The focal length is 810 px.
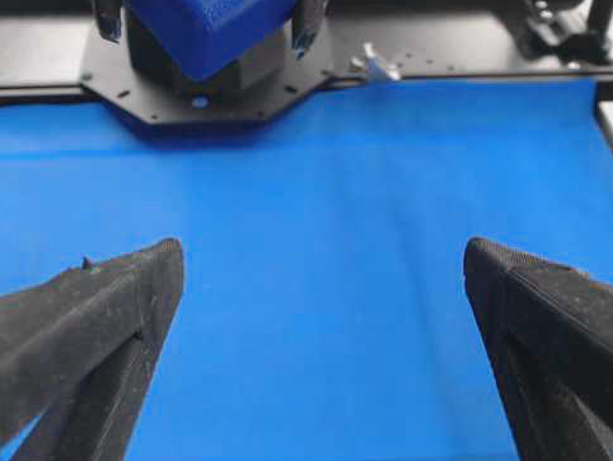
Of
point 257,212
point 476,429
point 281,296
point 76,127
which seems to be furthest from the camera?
point 76,127

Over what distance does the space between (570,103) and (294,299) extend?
11.54 inches

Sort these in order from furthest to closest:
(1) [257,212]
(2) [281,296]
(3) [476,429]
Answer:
(1) [257,212] > (2) [281,296] > (3) [476,429]

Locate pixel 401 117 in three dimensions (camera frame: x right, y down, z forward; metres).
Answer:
(0.073, -0.087, 0.624)

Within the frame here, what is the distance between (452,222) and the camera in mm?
553

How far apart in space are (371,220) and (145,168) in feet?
0.548

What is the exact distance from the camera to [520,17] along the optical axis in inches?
29.58

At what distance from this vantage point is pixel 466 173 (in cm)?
58.9

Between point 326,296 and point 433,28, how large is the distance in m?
0.335

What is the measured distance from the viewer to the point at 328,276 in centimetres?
51.5

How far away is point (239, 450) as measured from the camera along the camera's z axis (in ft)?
1.401

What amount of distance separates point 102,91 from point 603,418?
56.0cm

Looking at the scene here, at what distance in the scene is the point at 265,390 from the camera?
17.87 inches

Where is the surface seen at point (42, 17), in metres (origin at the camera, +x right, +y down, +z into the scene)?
(-0.238, -0.192, 0.728)

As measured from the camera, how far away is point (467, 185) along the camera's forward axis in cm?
57.9

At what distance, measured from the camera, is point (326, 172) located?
0.585 meters

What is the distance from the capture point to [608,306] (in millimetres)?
112

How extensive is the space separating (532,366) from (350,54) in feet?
1.929

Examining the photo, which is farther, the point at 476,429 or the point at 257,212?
the point at 257,212

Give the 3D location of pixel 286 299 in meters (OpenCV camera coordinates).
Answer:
(-0.012, 0.043, 0.500)

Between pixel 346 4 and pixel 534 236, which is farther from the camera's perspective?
pixel 346 4
